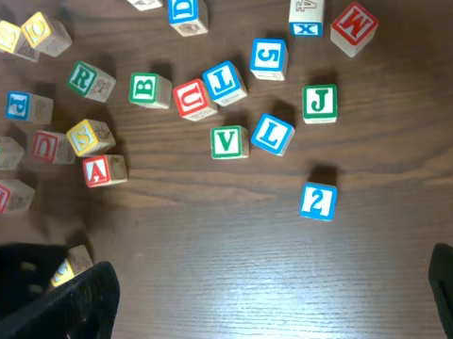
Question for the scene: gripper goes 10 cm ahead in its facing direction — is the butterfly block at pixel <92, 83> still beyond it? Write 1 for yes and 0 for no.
1
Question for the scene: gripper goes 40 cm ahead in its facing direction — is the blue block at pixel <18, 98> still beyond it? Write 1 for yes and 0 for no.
0
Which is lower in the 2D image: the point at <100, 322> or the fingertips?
The point at <100, 322> is lower in the 2D image.
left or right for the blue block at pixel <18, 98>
Easy: left.
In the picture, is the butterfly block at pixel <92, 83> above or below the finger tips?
In the picture, the butterfly block at pixel <92, 83> is above the finger tips.
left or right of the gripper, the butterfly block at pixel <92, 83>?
Left, judging by the image.
